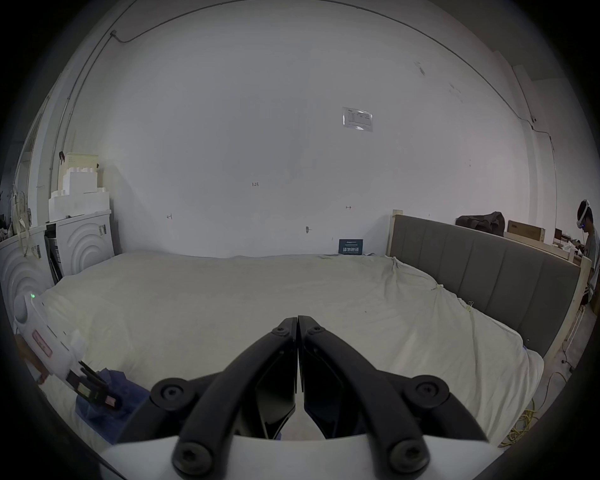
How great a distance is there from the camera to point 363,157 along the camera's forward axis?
3.555ft

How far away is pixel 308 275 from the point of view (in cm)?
84.4

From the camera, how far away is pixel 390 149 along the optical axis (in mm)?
1082

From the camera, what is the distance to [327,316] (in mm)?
535

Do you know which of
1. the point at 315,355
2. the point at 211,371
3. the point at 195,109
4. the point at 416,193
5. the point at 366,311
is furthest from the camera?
the point at 416,193

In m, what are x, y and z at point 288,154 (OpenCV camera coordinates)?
(-0.072, -0.539, 1.045)

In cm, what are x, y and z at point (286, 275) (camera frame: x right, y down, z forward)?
(-6.3, 16.8, 83.4)

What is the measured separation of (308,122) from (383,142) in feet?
1.796

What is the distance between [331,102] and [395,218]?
0.907 m

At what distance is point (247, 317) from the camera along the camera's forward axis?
0.513m

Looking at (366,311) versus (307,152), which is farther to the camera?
(307,152)

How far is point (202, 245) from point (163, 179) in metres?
0.571

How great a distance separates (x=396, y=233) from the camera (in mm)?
1054

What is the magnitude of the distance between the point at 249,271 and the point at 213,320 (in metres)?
0.401

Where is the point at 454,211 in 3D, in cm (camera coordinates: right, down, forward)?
(141.1, -25.9, 123.6)

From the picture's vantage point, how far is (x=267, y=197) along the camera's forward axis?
3.587ft

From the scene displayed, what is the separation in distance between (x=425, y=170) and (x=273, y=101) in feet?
4.090

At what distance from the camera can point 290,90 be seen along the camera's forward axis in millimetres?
938

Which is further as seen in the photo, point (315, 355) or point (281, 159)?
point (281, 159)

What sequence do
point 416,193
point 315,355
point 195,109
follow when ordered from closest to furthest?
point 315,355 < point 195,109 < point 416,193

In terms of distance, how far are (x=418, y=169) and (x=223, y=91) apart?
155.7 centimetres

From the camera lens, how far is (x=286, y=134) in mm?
1015
